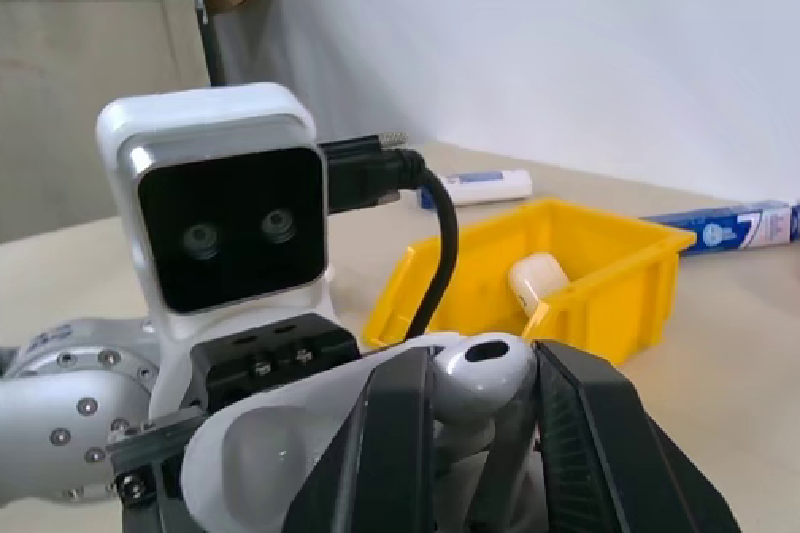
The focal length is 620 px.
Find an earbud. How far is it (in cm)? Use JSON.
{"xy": [481, 371], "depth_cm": 9.3}
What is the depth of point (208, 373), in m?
0.14
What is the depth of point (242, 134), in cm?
13.6
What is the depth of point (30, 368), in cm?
20.7
